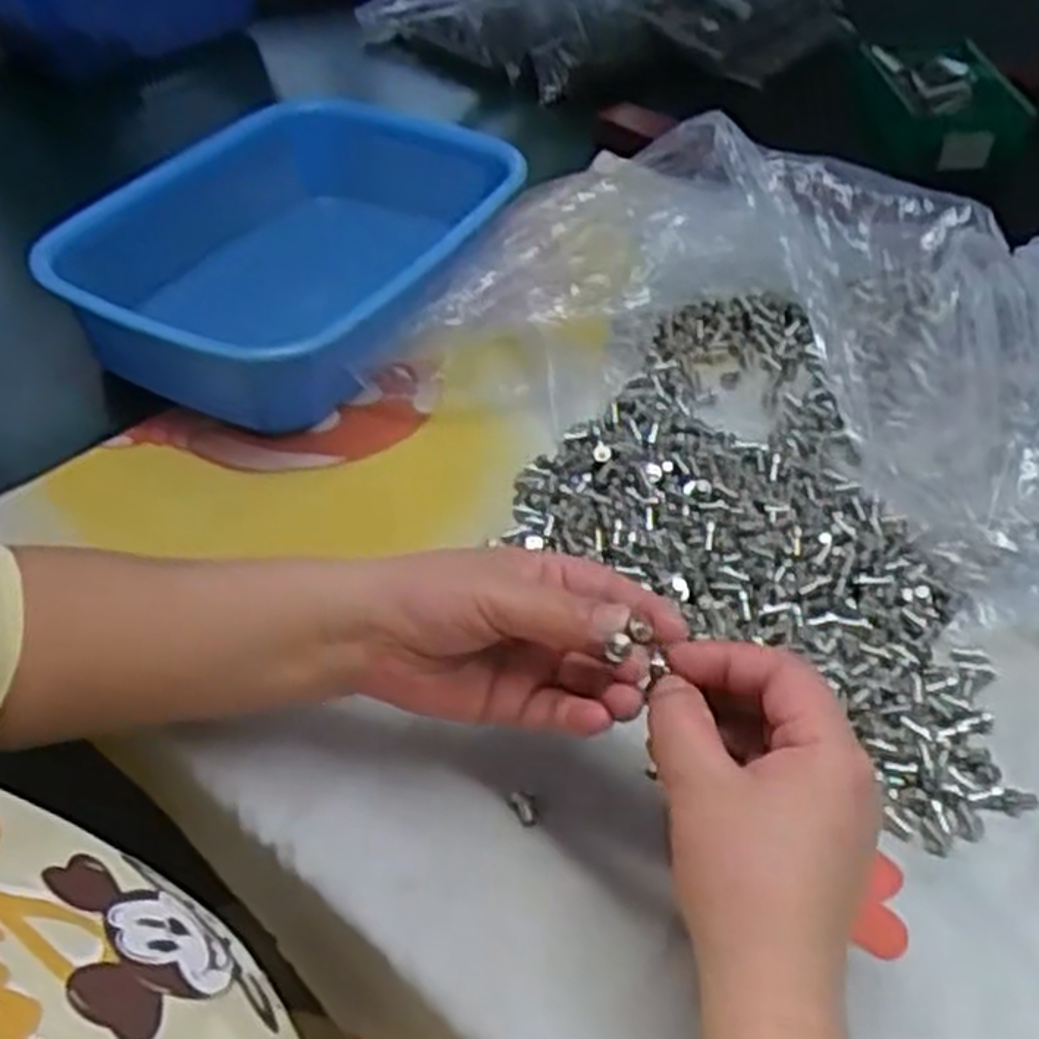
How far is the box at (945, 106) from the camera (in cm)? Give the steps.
Endpoints: (863, 106), (1034, 107)
True span ≈ 13.8 cm
Span in the image = √((1034 - 863)² + (107 - 106)²) = 171 px
Focal length ≈ 1100 px
Distance = focal length × true span / span in the image = 1100 × 13.8 / 171 = 88.8 cm
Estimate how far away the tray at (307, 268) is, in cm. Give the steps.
Endpoints: (123, 380), (447, 125)
True span ≈ 26.2 cm
Span in the image = √((447 - 123)² + (380 - 125)²) = 412 px
Distance = focal length × true span / span in the image = 1100 × 26.2 / 412 = 70.0 cm
